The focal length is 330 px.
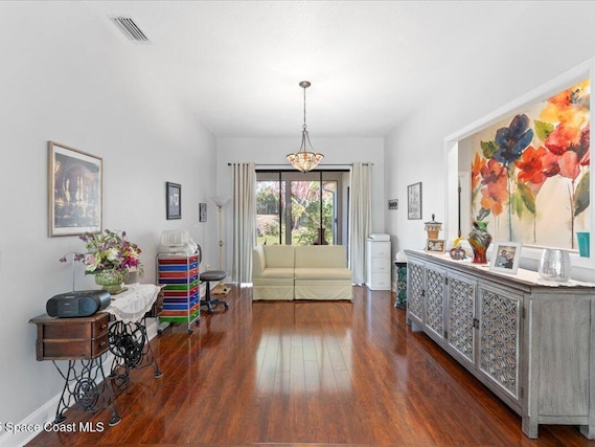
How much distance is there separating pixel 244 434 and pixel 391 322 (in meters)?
2.75

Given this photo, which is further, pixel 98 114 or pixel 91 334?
pixel 98 114

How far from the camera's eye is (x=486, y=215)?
3.83 m

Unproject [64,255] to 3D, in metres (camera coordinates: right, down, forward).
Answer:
(-1.71, 0.24, 2.44)

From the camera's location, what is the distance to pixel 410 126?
18.0ft

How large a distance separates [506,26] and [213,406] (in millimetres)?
3979

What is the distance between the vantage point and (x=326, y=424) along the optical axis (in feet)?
7.24

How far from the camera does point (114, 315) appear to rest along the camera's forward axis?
2336 mm

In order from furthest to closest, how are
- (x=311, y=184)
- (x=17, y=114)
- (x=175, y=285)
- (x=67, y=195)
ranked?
(x=311, y=184) → (x=175, y=285) → (x=67, y=195) → (x=17, y=114)

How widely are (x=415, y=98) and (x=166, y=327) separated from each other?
180 inches

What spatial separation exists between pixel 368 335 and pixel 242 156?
457cm

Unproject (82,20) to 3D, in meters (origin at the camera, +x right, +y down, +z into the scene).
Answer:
(-1.69, -1.59, 2.60)

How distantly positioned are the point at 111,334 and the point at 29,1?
7.56 feet

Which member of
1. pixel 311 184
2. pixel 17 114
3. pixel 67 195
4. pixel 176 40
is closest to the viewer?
pixel 17 114

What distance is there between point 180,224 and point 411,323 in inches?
137

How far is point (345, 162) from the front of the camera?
276 inches

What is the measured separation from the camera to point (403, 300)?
510 centimetres

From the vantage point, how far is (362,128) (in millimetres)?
6287

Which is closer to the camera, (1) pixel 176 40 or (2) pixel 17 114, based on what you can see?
(2) pixel 17 114

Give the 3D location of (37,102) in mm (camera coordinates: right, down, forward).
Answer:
(-1682, -784, 2140)

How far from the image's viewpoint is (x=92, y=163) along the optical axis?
274 centimetres

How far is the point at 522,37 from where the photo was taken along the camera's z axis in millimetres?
2770
